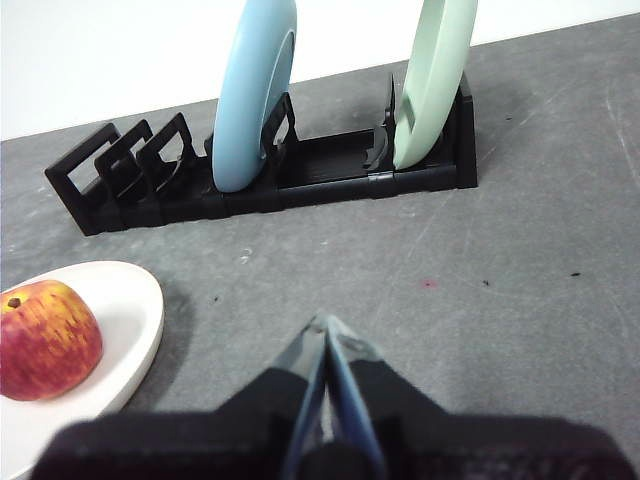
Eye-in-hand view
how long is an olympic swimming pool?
50 metres

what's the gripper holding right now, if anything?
nothing, it's empty

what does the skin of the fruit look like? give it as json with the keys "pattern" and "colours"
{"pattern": "mottled", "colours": ["red", "yellow"]}

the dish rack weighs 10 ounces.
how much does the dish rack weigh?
10 ounces

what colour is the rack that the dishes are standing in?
the rack is black.

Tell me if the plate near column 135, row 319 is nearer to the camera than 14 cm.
No

